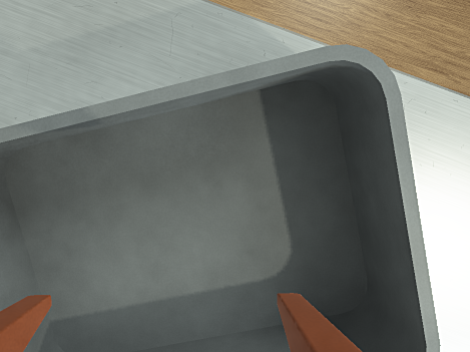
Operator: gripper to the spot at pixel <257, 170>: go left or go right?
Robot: right
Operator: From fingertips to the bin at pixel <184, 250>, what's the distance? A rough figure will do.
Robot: 0.17 meters
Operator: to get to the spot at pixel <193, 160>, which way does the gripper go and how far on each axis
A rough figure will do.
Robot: right: 0.00 meters, up: 0.02 meters and forward: 0.16 meters
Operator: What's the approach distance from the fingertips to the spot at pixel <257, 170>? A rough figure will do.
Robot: 0.16 meters
